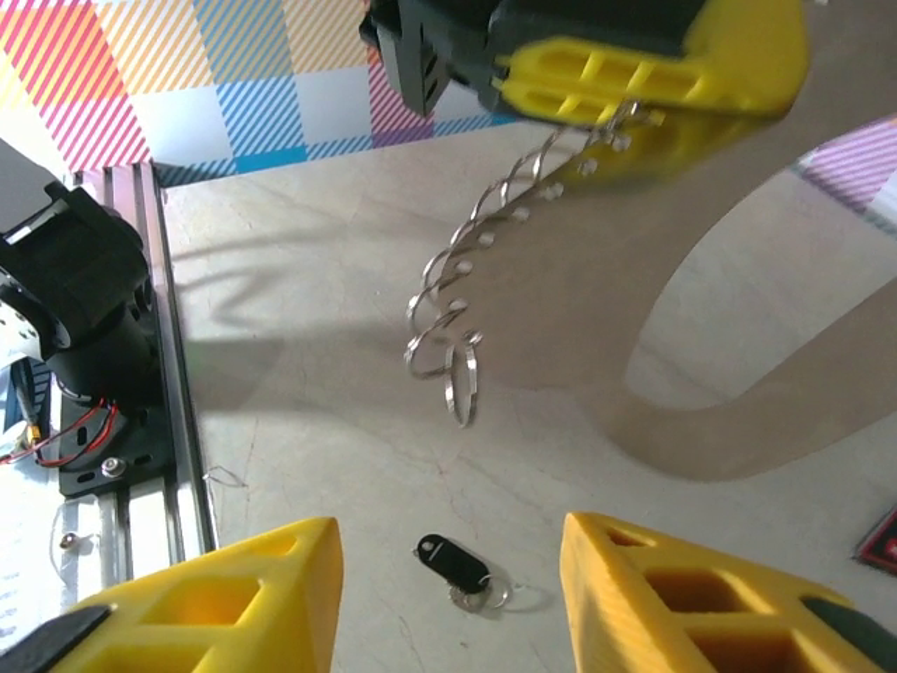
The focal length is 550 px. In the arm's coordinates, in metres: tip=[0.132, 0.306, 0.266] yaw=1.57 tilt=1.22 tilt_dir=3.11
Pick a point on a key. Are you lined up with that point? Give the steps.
Key: at (452, 558)
Going straight down, the gripper lands: below the image
Error right in the image ~ 0.018 m
Error up in the image ~ 0.097 m
Image right, in the arm's axes = (cos(yaw), sin(yaw)) = (cos(1.57), sin(1.57)) = (0.001, 1.000)
Image up, in the arm's axes = (-sin(yaw), cos(yaw)) = (-1.000, 0.001)
Move = error right * image right + error up * image up = 0.018 * (0.001, 1.000) + 0.097 * (-1.000, 0.001) = (-0.097, 0.018) m
Goal = tip + move = (0.132, 0.306) + (-0.097, 0.018) = (0.035, 0.324) m
Length of the move = sqrt((-0.097)**2 + 0.018**2) = 0.099 m
Lined up (within 0.02 m)? 0.099 >= 0.02, so no
